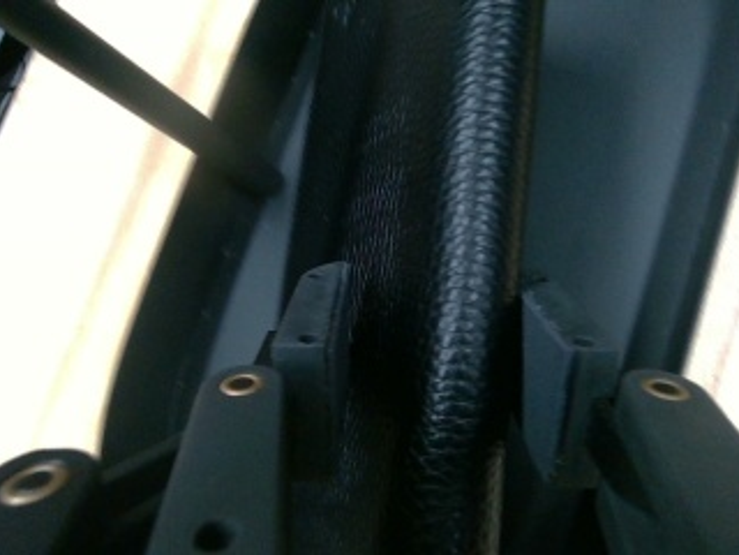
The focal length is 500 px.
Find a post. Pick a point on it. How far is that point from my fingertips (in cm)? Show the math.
Where the fingertips would meet: at (417, 311), depth ≈ 11.4 cm
Post: at (139, 100), depth ≈ 13.5 cm
Ahead = object depth - fingertip depth = 13.5 - 11.4 = 2.1 cm
Right of the fingertips ≈ -7.3 cm
Down from the fingertips ≈ -5.6 cm
Total distance = √(ahead² + right² + down²) = √(2.1² + (-7.3)² + (-5.6)²) = 9.4 cm
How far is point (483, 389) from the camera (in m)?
0.086
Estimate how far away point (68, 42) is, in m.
0.116
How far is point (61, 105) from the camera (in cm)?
28.1
